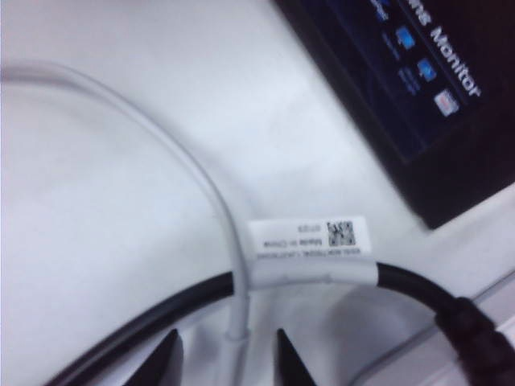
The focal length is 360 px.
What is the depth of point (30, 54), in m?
0.12
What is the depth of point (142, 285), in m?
0.12
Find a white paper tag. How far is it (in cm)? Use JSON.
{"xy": [310, 238], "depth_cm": 10.6}
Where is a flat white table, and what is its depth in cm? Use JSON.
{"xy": [97, 266], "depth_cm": 11.4}
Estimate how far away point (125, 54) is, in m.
0.13
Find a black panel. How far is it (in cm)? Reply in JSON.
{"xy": [418, 96], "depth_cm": 14.7}
